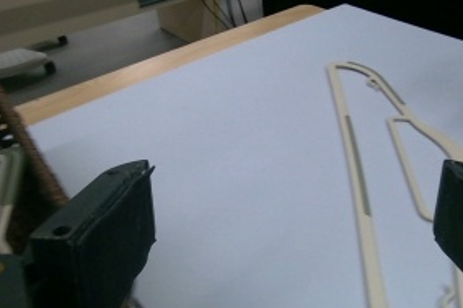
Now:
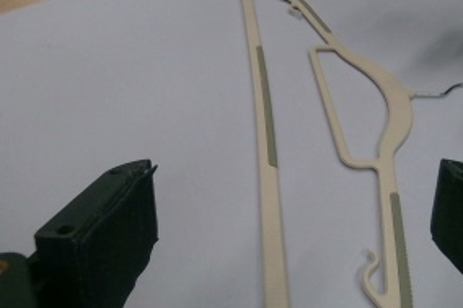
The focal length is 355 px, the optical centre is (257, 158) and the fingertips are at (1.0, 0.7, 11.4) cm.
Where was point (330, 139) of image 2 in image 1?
[410, 196]
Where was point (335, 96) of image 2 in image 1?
[411, 161]
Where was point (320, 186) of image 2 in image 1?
[405, 233]
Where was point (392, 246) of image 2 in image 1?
out of view
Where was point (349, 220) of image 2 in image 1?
[429, 261]
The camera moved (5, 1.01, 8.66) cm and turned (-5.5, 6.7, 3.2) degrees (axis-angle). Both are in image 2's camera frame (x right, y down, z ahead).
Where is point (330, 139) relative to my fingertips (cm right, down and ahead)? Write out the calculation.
Match in image 1: (410, 196)
Lens distortion: small
Corrected for the turn = (410, 196) rotated by (5.5, -6.7, -3.2) degrees = (363, 154)
Disparity in x = 363 − 330 = 33 px
Pixels from centre = 363 − 257 = 106 px
Depth = (focal length × move right − pixels from centre × move ahead) ÷ disparity = (355 × 5 − 106 × 8.66) ÷ 33 = (1775 − 917.96) ÷ 33 = 857.04 ÷ 33 = 26.0 cm
Right of the camera = (x − centre x) × depth ÷ focal length = (330 − 257) × 26.0 ÷ 355 = 5.3 cm
Down from the camera = (y − centre y) × depth ÷ focal length = (139 − 158) × 26.0 ÷ 355 = -1.4 cm
Offset = (right, down, depth) − fingertips = (5.3, -1.4, 26.0) − (1.0, 0.7, 11.4) = (4.3, -2.1, 14.6) cm
Between the fingers? no
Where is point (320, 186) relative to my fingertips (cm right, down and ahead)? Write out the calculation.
Match in image 1: (405, 233)
Lens distortion: small
Corrected for the turn = (405, 233) rotated by (5.5, -6.7, -3.2) degrees = (359, 189)
Disparity in x = 359 − 320 = 39 px
Pixels from centre = 359 − 257 = 102 px
Depth = (focal length × move right − pixels from centre × move ahead) ÷ disparity = (355 × 5 − 102 × 8.66) ÷ 39 = (1775 − 883.32) ÷ 39 = 891.68 ÷ 39 = 22.9 cm
Right of the camera = (x − centre x) × depth ÷ focal length = (320 − 257) × 22.9 ÷ 355 = 4.1 cm
Down from the camera = (y − centre y) × depth ÷ focal length = (186 − 158) × 22.9 ÷ 355 = 1.8 cm
Offset = (right, down, depth) − fingertips = (4.1, 1.8, 22.9) − (1.0, 0.7, 11.4) = (3.1, 1.1, 11.5) cm
Between the fingers? no
